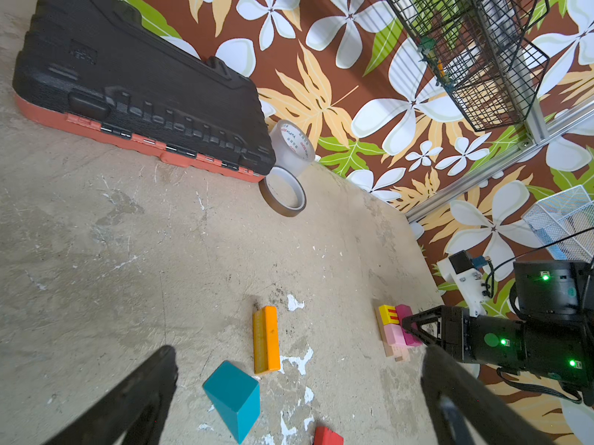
### Compute the depth of point (x=329, y=140) in camera coordinates. Give it in meters. Roughly is fine. Reply in plain English.
It's 0.59 metres away.

### Compute the depth of point (x=95, y=50) in camera coordinates. Give it in meters. Roughly is fine. Reply in plain English.
It's 0.25 metres away.

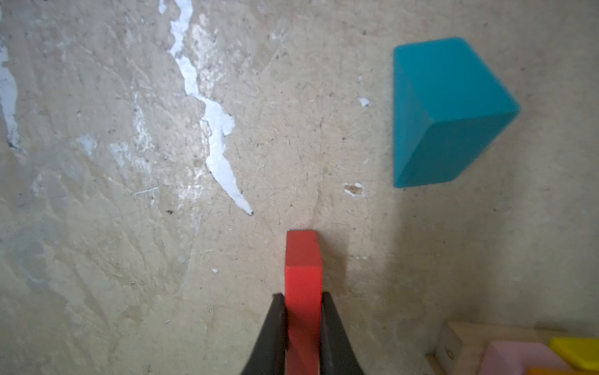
### Compute the depth of point (x=64, y=46) in camera coordinates. Give it in meters. Roughly is fine. Reply in plain English.
It's 0.09 metres away.

### Compute the depth of point (x=261, y=129) in camera coordinates. Give it in meters. Roughly is fine. Reply in plain English.
It's 0.10 metres away.

